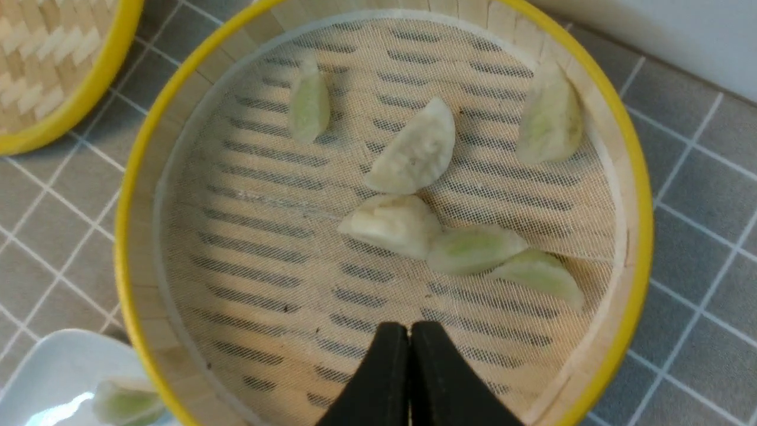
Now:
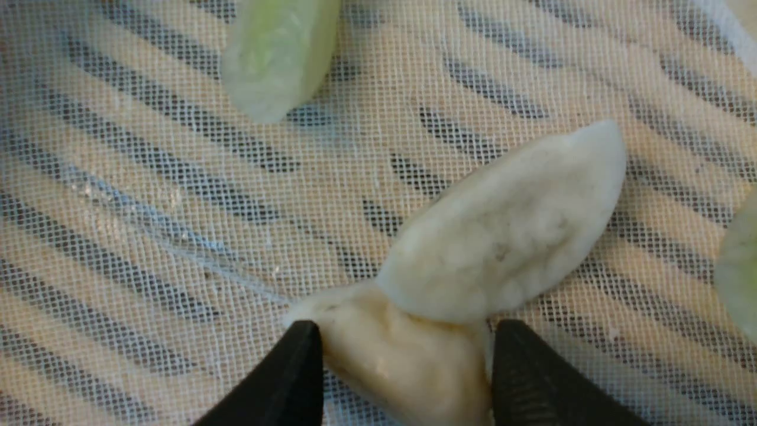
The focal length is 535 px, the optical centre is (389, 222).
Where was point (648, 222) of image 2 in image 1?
[483, 134]
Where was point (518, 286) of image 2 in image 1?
[428, 175]
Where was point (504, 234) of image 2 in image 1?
[412, 154]
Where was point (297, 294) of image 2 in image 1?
[342, 213]
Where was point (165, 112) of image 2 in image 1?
[270, 156]
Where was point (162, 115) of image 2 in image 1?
[270, 158]
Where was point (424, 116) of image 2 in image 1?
[375, 122]
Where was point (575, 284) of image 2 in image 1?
[458, 170]
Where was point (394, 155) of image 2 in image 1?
[366, 142]
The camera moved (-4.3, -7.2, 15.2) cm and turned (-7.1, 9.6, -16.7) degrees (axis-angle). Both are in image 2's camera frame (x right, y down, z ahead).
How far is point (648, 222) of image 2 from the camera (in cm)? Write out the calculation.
Match in image 1: (483, 134)
Lens distortion: small
Corrected for the turn = (483, 134) rotated by (7.1, -9.6, 16.7) degrees = (426, 86)
Disparity in x = 426 − 648 = -222 px
Pixels from centre = 426 − 389 = 37 px
Depth = (focal length × move right − pixels from centre × move ahead) ÷ disparity = (535 × (-4.3) − 37 × 15.2) ÷ (-222) = (-2300.5 − 562.4) ÷ (-222) = -2862.9 ÷ (-222) = 12.9 cm
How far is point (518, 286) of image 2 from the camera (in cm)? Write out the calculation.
Match in image 1: (428, 175)
Lens distortion: small
Corrected for the turn = (428, 175) rotated by (7.1, -9.6, 16.7) degrees = (361, 108)
Disparity in y = 108 − 286 = -178 px
Pixels from centre = 108 − 222 = -114 px
Depth = (focal length × move down − pixels from centre × move ahead) ÷ disparity = (535 × (-7.2) − (-114) × 15.2) ÷ (-178) = (-3852 − (-1732.8)) ÷ (-178) = -2119.2 ÷ (-178) = 11.9 cm
